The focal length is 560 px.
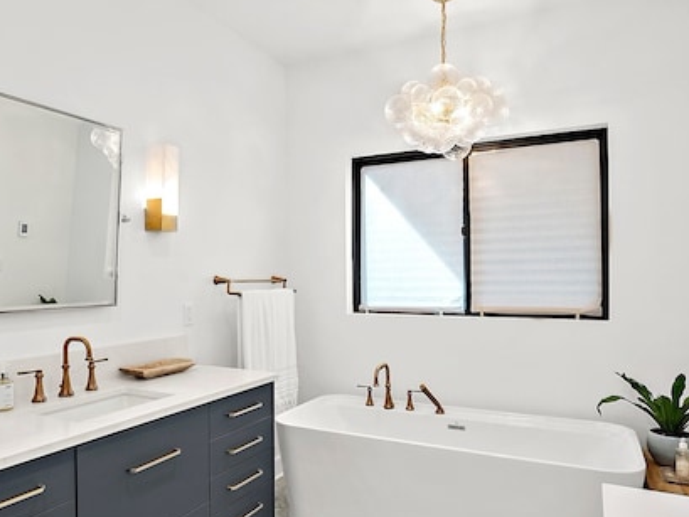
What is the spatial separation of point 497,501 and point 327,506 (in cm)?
81

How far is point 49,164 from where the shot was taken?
2.11 meters

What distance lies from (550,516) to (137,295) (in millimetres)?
2021

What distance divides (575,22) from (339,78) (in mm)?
1380

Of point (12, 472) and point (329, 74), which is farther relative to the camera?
point (329, 74)

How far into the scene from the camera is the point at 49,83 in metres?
2.17

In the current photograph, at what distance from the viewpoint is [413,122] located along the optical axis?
8.79ft

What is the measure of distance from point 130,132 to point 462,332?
2.12 m

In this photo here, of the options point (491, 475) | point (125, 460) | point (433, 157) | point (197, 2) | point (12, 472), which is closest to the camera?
point (12, 472)

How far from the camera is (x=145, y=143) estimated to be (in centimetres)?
266

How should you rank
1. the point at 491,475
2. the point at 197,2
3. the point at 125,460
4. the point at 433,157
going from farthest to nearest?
the point at 433,157 → the point at 197,2 → the point at 491,475 → the point at 125,460

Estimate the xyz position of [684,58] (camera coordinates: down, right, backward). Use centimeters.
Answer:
(-98, 166, -297)

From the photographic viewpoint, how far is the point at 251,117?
138 inches

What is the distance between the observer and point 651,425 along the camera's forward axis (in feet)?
9.74

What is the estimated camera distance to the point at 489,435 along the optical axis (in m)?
3.09

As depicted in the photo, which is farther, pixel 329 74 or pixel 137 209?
pixel 329 74

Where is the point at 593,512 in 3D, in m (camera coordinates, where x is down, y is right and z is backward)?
(1.00, 0.97, -2.26)

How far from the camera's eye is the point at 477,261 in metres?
3.41

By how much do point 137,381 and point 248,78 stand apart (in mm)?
2014

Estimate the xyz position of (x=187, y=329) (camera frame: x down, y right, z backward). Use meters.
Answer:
(0.37, -0.82, -2.88)

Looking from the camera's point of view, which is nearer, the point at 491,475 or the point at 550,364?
the point at 491,475

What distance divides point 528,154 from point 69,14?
2440 millimetres

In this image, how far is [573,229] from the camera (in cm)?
321
